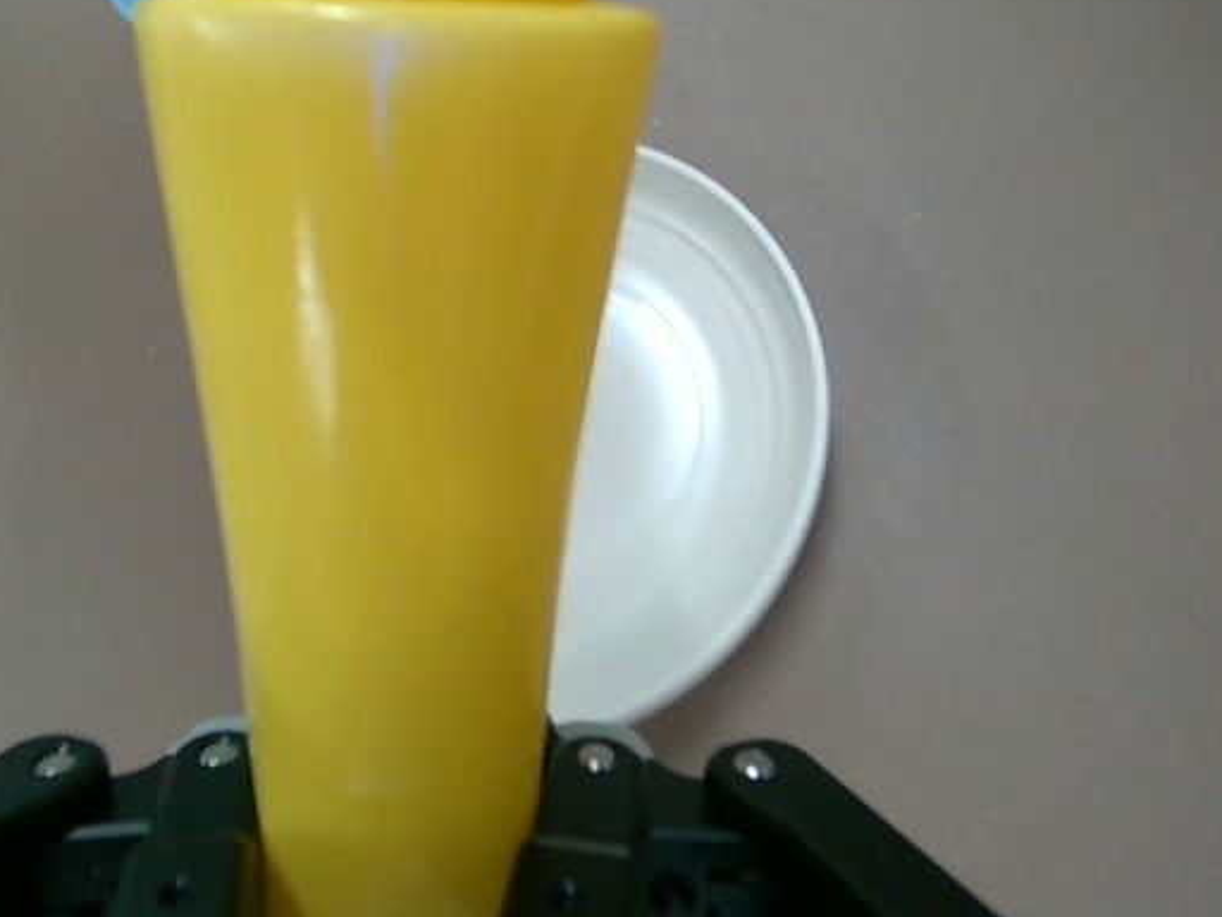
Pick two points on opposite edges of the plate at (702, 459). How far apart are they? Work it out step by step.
Physical size ≈ 14.7 cm
Edges: (659, 708), (745, 209)
Apparent size = √((745 - 659)² + (708 - 209)²) = 506 px
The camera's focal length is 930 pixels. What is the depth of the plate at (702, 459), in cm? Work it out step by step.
Depth = focal length · physical size / apparent size = 930 · 14.7 / 506 = 27.0 cm
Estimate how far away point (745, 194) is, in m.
0.318
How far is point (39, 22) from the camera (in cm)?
50.7
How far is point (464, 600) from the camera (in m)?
0.090
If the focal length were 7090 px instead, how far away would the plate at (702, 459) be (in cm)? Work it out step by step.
Depth = focal length · physical size / apparent size = 7090 · 14.7 / 506 = 206.0 cm
